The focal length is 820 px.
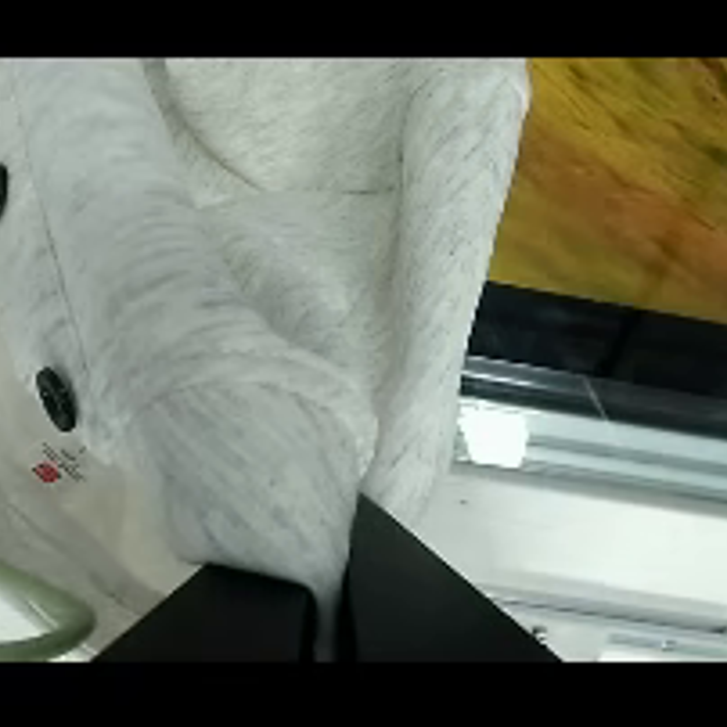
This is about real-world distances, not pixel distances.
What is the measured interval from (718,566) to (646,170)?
25.0cm

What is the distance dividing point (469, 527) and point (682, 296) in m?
0.172

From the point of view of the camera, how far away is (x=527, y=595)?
1.672 ft

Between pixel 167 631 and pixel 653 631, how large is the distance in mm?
452

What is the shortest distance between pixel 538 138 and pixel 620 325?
0.109 metres

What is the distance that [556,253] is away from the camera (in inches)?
16.24

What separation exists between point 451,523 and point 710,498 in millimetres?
148

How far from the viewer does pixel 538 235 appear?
1.338 ft

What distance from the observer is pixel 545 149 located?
0.390 m

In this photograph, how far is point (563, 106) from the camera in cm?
38.2

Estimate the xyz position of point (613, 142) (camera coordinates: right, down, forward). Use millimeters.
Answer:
(114, -101, 391)

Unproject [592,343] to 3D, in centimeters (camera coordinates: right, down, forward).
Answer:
(11.9, -1.0, 43.8)

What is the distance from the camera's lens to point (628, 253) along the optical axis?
1.359ft

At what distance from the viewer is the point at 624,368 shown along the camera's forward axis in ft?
1.461

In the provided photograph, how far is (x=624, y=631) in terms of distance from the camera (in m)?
0.520

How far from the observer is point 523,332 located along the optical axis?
43.4 centimetres

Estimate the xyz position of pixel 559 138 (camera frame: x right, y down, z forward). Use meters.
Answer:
(0.089, -0.103, 0.388)

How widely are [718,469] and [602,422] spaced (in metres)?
0.074
